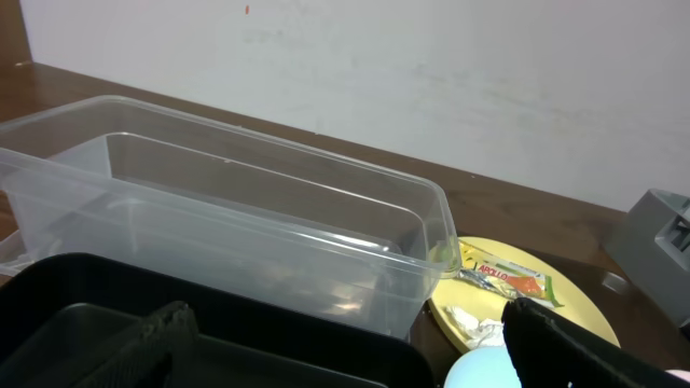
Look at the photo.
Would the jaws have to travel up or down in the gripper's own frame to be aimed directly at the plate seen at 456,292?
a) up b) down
b
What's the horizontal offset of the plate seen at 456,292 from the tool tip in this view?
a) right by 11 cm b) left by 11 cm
a
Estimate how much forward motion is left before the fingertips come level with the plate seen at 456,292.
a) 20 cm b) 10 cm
a
